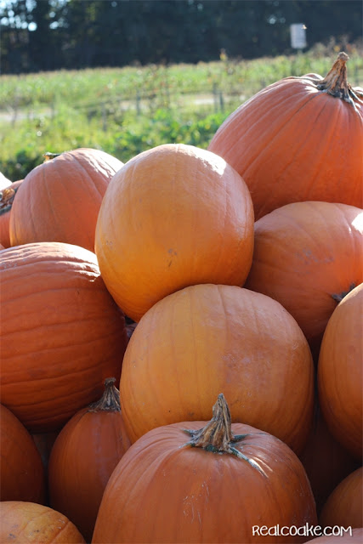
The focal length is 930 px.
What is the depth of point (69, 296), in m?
1.590
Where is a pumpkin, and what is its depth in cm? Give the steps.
Position in the image: (217, 362)
Edges: (125, 355), (312, 371)
Size in the image = √((312 - 125)² + (371 - 355)²) = 188 px
Physical size ≈ 28.0 cm
Depth = focal length × physical size / size in the image = 930 × 28.0 / 188 = 138.5 cm
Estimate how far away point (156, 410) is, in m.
1.387
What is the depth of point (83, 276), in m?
1.623
